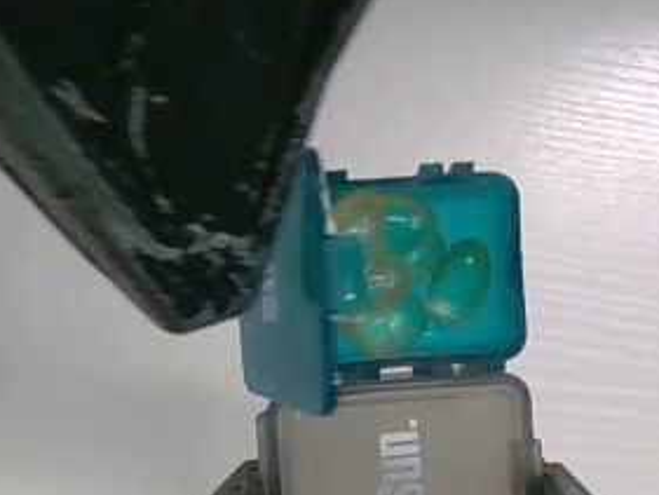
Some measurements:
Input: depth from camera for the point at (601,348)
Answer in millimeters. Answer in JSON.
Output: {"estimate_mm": 315}
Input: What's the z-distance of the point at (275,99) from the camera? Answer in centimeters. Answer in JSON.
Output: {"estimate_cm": 8.8}
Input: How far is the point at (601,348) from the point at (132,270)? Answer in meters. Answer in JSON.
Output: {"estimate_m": 0.258}
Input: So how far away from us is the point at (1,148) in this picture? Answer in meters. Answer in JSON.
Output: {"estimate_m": 0.074}
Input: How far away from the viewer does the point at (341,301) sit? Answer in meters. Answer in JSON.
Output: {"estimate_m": 0.130}
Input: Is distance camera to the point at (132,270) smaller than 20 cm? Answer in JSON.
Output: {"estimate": true}
